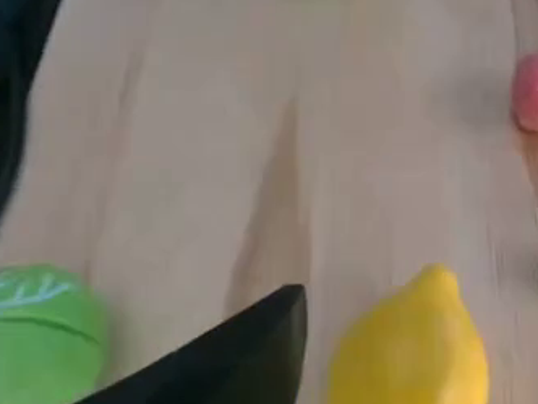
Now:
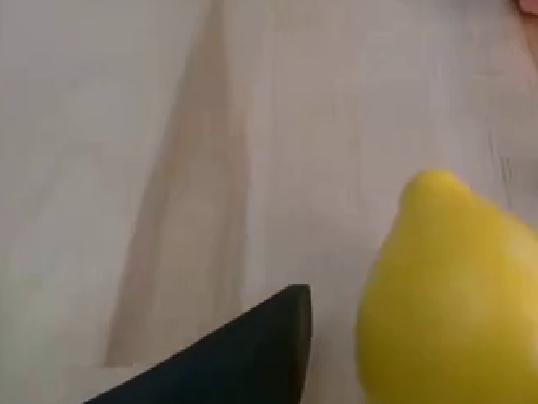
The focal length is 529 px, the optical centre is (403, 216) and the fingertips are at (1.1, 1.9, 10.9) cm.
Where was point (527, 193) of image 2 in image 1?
[512, 279]
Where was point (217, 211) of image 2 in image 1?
[290, 275]
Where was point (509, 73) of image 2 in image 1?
[507, 177]
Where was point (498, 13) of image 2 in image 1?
[503, 128]
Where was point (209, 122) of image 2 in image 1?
[284, 207]
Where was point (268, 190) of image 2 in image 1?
[326, 261]
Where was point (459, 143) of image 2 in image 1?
[465, 234]
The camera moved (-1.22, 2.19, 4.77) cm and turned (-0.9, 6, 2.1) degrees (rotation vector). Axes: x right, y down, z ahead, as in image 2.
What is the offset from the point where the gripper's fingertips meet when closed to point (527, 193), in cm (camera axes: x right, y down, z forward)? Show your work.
In image 1: (512, 279)
Lens distortion: small
With the camera's turn undone = (512, 279) rotated by (0.9, -6, -2.1) degrees = (457, 267)
Parallax in y = 267 − 193 = 74 px
Pixels from centre = 267 − 216 = 51 px
Depth = (focal length × move down − pixels from centre × move ahead) / parallax = (529 × 2.19 − 51 × 4.77) / 74 = (1158.51 − 243.27) / 74 = 915.24 / 74 = 12.4 cm
Right of the camera = (x − centre x) × depth / focal length = (527 − 403) × 12.4 / 529 = 2.9 cm
Down from the camera = (y − centre y) × depth / focal length = (193 − 216) × 12.4 / 529 = -0.5 cm
From the fingertips = (right, down, depth) − fingertips = (2.9, -0.5, 12.4) − (1.1, 1.9, 10.9) = (1.8, -2.4, 1.5) cm
If I closed now, would that point be between the fingertips? no
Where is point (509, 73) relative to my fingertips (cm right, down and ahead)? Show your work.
In image 1: (507, 177)
Lens distortion: small
With the camera's turn undone = (507, 177) rotated by (0.9, -6, -2.1) degrees = (449, 167)
Parallax in y = 167 − 73 = 94 px
Pixels from centre = 167 − 216 = -49 px
Depth = (focal length × move down − pixels from centre × move ahead) / parallax = (529 × 2.19 − (-49) × 4.77) / 94 = (1158.51 − (-233.73)) / 94 = 1392.24 / 94 = 14.8 cm
Right of the camera = (x − centre x) × depth / focal length = (509 − 403) × 14.8 / 529 = 3.0 cm
Down from the camera = (y − centre y) × depth / focal length = (73 − 216) × 14.8 / 529 = -4.0 cm
From the fingertips = (right, down, depth) − fingertips = (3.0, -4.0, 14.8) − (1.1, 1.9, 10.9) = (1.9, -5.9, 3.9) cm
If I closed now, would that point be between the fingertips? no
